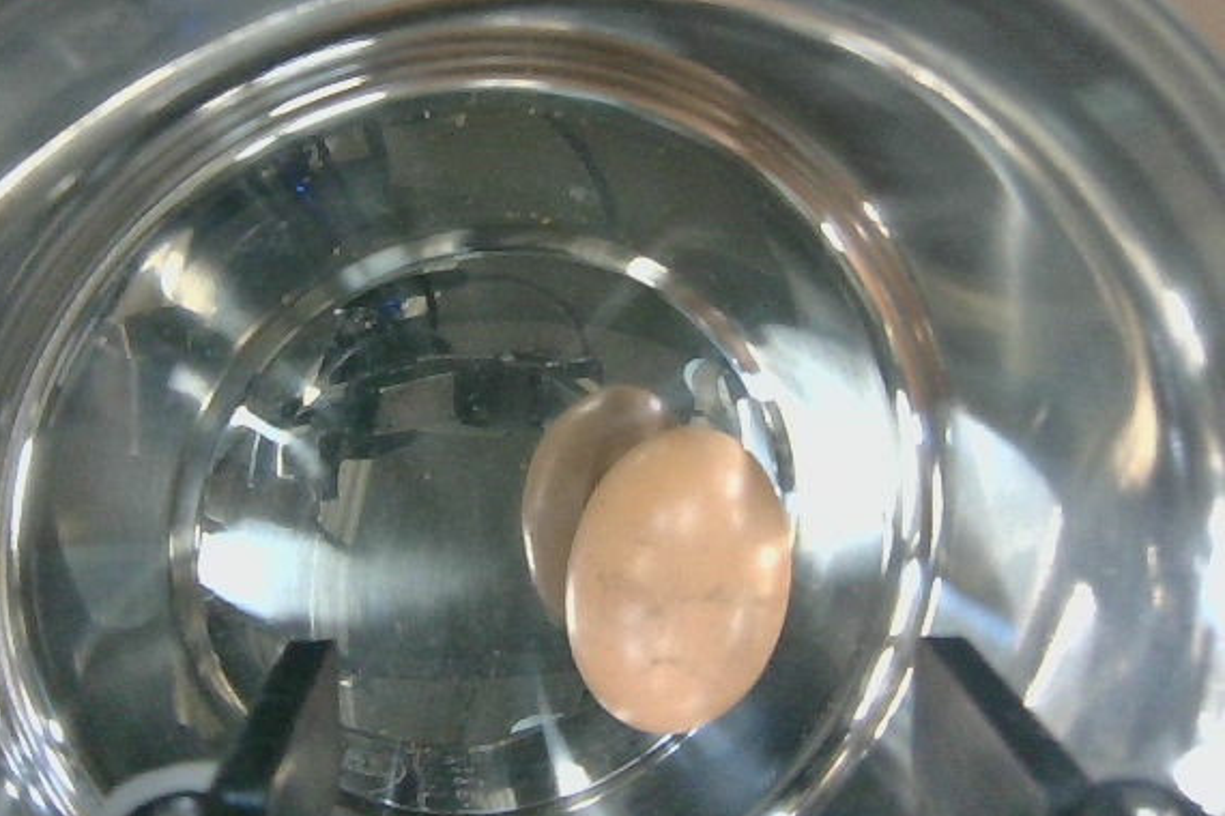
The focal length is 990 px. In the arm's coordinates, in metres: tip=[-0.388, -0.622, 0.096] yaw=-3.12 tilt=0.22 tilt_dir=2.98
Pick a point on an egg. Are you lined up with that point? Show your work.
Egg: at (678, 570)
Spot straight below the gripper: (567, 579)
Error right in the picture: about 0.019 m
Error up in the picture: about 0.005 m
Picture right, in the arm's axes = (cos(yaw), sin(yaw)) = (cos(-3.12), sin(-3.12)) = (-1.000, -0.022)
Picture up, in the arm's axes = (-sin(yaw), cos(yaw)) = (0.022, -1.000)
Move = error right * picture right + error up * picture up = 0.019 * (-1.000, -0.022) + 0.005 * (0.022, -1.000) = (-0.019, -0.005) m
Target = tip + move = (-0.388, -0.622) + (-0.019, -0.005) = (-0.407, -0.627) m
Length of the move = sqrt((-0.019)^2 + (-0.005)^2) = 0.01965 m
Lined up (within 0.02 m)? 0.01965 < 0.02, so yes
